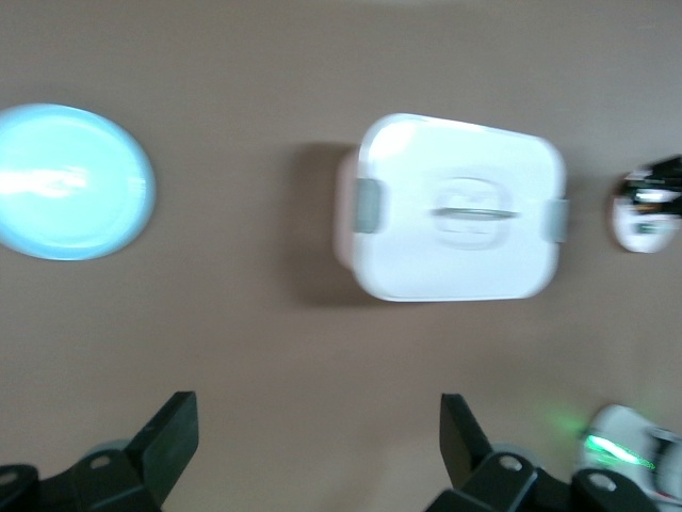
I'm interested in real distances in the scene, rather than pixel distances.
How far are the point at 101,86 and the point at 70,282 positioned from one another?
25.1cm

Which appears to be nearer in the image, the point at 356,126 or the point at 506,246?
the point at 506,246

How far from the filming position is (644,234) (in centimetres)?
92.4

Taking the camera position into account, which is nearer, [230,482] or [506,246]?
[506,246]

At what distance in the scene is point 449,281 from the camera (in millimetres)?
564

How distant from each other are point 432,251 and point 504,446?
0.547 meters

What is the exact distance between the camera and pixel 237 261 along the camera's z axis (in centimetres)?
60.4

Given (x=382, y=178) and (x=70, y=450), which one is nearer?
(x=382, y=178)

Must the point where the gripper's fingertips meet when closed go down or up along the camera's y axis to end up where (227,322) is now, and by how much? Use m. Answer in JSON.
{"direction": "down", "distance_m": 0.029}

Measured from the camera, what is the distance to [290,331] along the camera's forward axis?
647 mm

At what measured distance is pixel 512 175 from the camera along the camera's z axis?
585 mm

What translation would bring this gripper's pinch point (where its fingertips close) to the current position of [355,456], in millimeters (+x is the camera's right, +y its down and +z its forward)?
(29, 278, 553)

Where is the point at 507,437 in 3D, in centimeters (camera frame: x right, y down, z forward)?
(33.9, 36.8, 85.2)

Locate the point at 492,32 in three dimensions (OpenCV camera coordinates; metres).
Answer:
(0.263, -0.403, 0.725)

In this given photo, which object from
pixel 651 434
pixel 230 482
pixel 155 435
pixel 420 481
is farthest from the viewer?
pixel 651 434

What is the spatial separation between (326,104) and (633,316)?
0.868 meters

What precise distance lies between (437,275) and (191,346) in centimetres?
36.2

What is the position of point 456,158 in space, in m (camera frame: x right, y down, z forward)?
(0.149, -0.136, 0.548)

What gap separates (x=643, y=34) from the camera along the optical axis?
86.9 centimetres

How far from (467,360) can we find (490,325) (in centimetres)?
8.1

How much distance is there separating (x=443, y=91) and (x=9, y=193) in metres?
0.642

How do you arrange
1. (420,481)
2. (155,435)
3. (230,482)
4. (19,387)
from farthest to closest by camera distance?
1. (420,481)
2. (230,482)
3. (19,387)
4. (155,435)

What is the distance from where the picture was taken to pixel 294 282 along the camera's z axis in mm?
640

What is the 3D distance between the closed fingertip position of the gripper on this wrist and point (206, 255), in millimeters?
467

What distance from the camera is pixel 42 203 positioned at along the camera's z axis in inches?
19.73

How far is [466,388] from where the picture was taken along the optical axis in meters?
0.795

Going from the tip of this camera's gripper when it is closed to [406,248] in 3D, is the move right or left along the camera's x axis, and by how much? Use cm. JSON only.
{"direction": "right", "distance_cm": 9.0}
